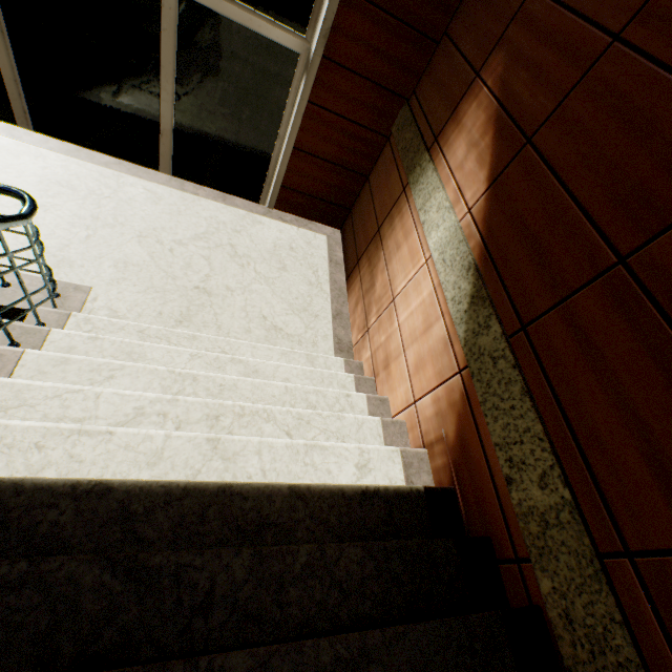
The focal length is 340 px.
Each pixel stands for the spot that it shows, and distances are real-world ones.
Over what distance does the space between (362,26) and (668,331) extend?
11.3 feet

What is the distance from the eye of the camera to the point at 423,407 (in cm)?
240

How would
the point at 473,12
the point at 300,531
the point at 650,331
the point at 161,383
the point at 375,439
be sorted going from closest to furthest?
the point at 650,331, the point at 300,531, the point at 161,383, the point at 375,439, the point at 473,12

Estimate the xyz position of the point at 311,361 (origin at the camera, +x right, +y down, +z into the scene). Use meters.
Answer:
(-0.23, 0.24, 3.16)

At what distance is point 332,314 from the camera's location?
12.6ft

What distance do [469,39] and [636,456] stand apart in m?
3.18

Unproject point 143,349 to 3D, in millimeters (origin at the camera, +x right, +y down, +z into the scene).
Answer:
(-1385, 94, 2416)

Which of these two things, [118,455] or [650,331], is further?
[118,455]

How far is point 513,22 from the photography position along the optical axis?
2256 mm

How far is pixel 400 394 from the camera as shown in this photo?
270cm

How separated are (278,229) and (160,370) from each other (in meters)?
2.65

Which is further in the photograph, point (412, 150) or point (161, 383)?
point (412, 150)

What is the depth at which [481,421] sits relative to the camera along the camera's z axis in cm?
191

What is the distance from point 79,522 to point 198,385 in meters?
1.06

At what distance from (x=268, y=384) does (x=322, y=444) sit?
0.68m

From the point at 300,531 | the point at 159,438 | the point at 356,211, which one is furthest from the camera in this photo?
the point at 356,211

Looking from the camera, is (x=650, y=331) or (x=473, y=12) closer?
(x=650, y=331)

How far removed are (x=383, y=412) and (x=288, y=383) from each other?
0.82 meters

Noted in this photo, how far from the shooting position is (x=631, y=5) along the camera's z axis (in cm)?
155

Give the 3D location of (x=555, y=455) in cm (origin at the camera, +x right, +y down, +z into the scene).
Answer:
(97, 53, 148)

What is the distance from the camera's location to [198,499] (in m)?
1.45

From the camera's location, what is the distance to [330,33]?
3.04 meters

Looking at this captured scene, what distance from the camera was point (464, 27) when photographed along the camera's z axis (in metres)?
2.80
